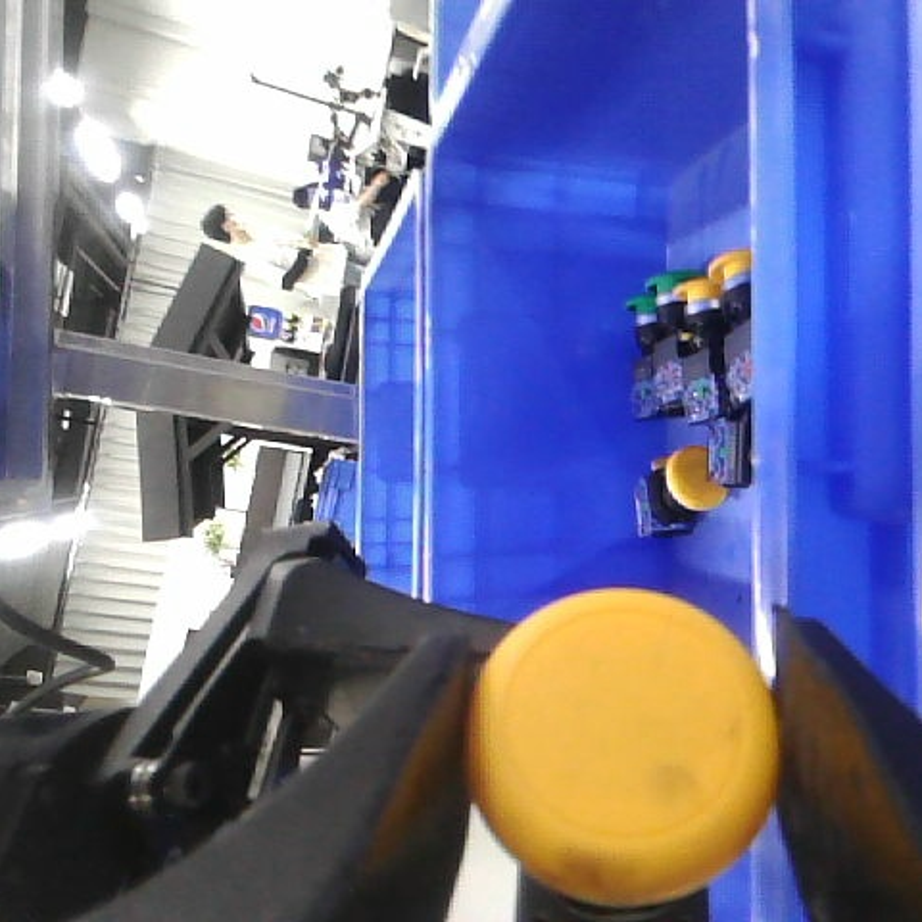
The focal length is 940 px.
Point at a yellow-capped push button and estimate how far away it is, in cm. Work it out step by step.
Pixel: (625, 725)
Edges: (469, 747), (776, 747)
Apparent span = 776 - 469 = 307 px
True span ≈ 3.4 cm
Depth = focal length · true span / apparent span = 940 · 3.4 / 307 = 10.4 cm
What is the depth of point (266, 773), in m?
0.198
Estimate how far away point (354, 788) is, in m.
0.080
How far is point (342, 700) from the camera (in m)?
0.200
